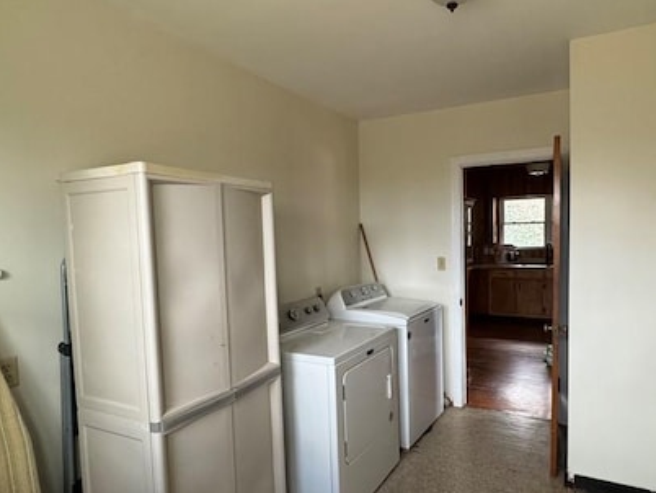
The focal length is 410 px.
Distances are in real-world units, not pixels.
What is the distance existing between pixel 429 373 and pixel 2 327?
2469 mm

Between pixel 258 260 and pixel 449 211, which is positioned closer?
pixel 258 260

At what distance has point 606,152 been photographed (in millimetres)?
1988

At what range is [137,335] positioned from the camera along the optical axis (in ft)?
4.88

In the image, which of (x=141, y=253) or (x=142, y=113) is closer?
(x=141, y=253)

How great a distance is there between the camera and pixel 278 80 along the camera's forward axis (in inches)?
111

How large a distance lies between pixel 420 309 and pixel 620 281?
4.42 ft

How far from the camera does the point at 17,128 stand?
5.65 ft

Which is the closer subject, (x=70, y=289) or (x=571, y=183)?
(x=70, y=289)

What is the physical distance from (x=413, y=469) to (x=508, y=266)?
4.43 m

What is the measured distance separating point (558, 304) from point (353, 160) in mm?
2173

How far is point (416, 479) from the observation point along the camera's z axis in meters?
2.42

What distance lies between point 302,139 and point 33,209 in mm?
1786

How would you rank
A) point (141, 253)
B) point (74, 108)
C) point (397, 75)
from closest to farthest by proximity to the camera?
point (141, 253) < point (74, 108) < point (397, 75)

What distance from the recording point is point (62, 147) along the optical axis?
1832mm

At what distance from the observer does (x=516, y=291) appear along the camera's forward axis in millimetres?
6024

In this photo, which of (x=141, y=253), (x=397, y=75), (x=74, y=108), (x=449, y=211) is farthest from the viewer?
(x=449, y=211)

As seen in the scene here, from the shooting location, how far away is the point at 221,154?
2.50 m

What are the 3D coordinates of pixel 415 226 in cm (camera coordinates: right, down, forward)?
(79, -17, 349)

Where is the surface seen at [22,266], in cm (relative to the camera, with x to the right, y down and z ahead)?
(-111, 8, 172)

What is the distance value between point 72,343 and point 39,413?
326 mm

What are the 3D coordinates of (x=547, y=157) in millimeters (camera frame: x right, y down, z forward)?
(1657, -664, 2859)

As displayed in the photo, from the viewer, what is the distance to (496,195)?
644 centimetres
